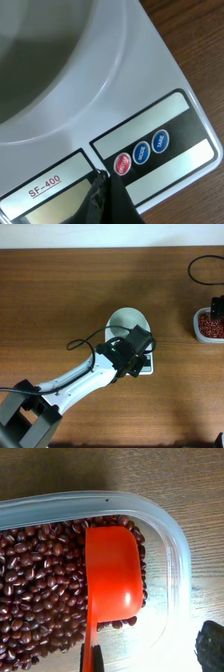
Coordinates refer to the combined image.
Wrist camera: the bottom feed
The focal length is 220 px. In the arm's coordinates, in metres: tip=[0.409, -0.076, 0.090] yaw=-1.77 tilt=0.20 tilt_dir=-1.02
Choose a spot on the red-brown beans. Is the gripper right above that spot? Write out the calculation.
Red-brown beans: at (2, 583)
Going straight down, the gripper lands at: (84, 580)
Gap right in the image ≈ -0.049 m
Gap up in the image ≈ 0.003 m
Image right, in the arm's axes = (cos(yaw), sin(yaw)) = (cos(-1.77), sin(-1.77)) = (-0.198, -0.980)
Image up, in the arm's axes = (-sin(yaw), cos(yaw)) = (0.980, -0.198)
Move = gap right × image right + gap up × image up = -0.049 × (-0.198, -0.980) + 0.003 × (0.980, -0.198) = (0.013, 0.047) m
Target = tip + move = (0.409, -0.076) + (0.013, 0.047) = (0.422, -0.029) m
Distance to move = √(0.013² + 0.047²) = 0.049 m
Lined up (within 0.02 m)? 0.049 ≥ 0.02, so no
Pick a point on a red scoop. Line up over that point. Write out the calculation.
Red scoop: at (112, 574)
Going straight down, the gripper lands at: (84, 580)
Gap right in the image ≈ 0.013 m
Gap up in the image ≈ 0.012 m
Image right, in the arm's axes = (cos(yaw), sin(yaw)) = (cos(-1.77), sin(-1.77)) = (-0.198, -0.980)
Image up, in the arm's axes = (-sin(yaw), cos(yaw)) = (0.980, -0.198)
Move = gap right × image right + gap up × image up = 0.013 × (-0.198, -0.980) + 0.012 × (0.980, -0.198) = (0.009, -0.015) m
Target = tip + move = (0.409, -0.076) + (0.009, -0.015) = (0.418, -0.091) m
Distance to move = √(0.009² + (-0.015)²) = 0.017 m
Lined up before the move (within 0.02 m)? 0.017 < 0.02, so yes
